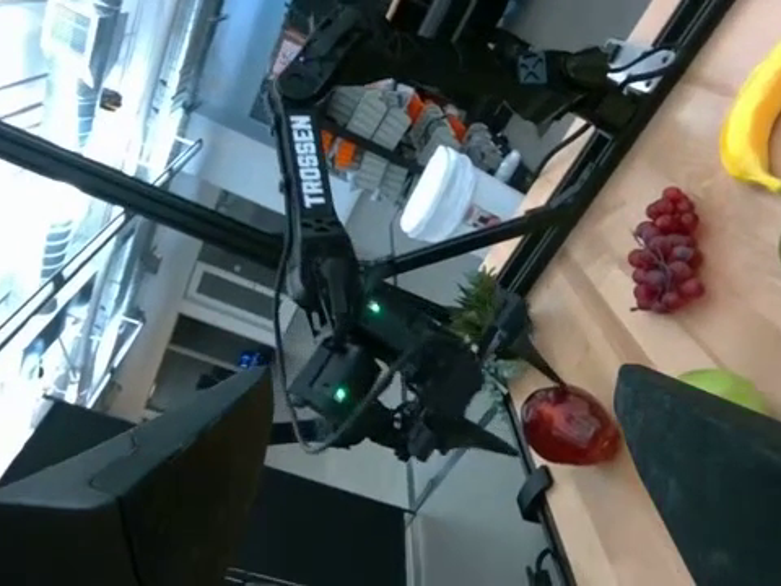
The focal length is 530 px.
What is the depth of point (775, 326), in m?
0.395
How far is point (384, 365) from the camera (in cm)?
49.8
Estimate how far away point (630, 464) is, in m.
0.472
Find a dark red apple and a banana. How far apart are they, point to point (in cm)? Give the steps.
Dark red apple: at (573, 437), depth ≈ 47.7 cm
Banana: at (775, 80), depth ≈ 44.9 cm
Difference in the image plane ≈ 35.5 cm
Depth difference = 47.7 - 44.9 = 2.8 cm
Straight-line distance = sqrt(difference in the image plane^2 + depth difference^2) = sqrt(35.5^2 + 2.8^2) = 35.6 cm
